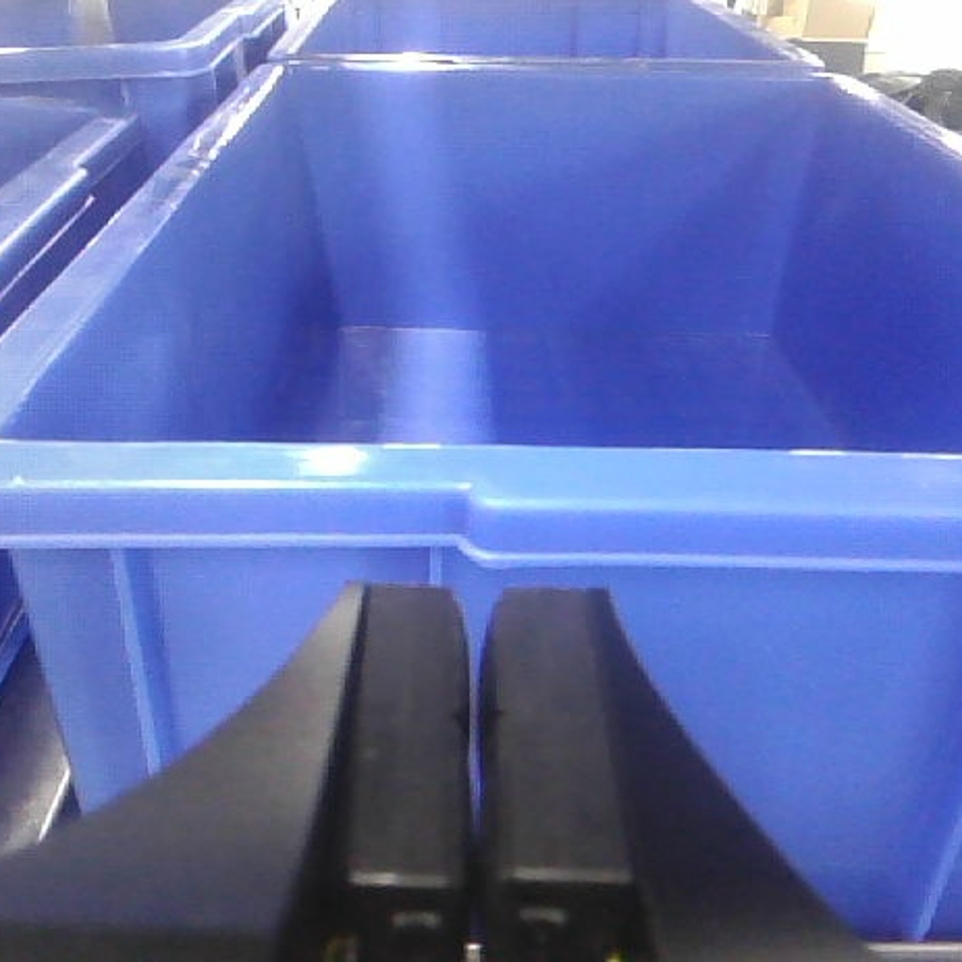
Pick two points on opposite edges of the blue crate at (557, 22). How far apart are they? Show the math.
Physical size ~ 34.0 cm
Opposite edges: (305, 17), (753, 26)
Size in pixels = sqrt((753 - 305)**2 + (26 - 17)**2) = 448 px
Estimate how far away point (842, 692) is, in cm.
24.9
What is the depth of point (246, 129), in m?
0.49
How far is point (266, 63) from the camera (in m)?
0.63
